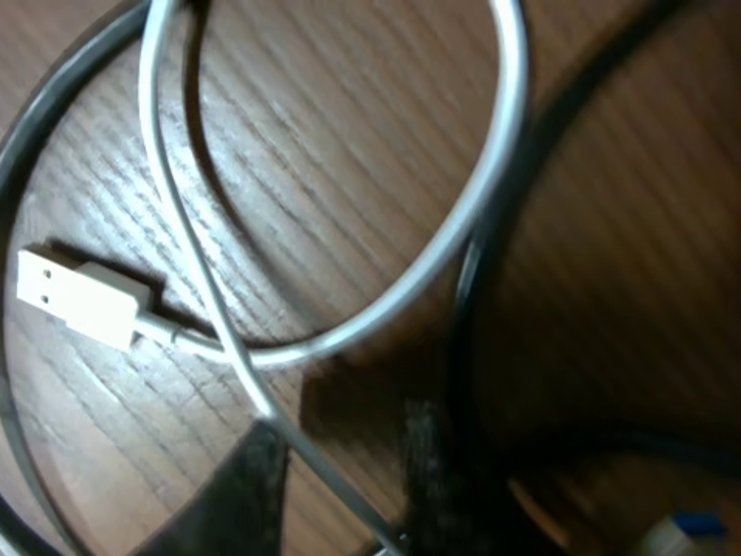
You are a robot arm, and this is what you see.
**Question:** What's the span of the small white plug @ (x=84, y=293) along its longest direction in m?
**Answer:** 0.035 m

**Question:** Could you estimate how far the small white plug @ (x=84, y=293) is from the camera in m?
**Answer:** 0.100 m

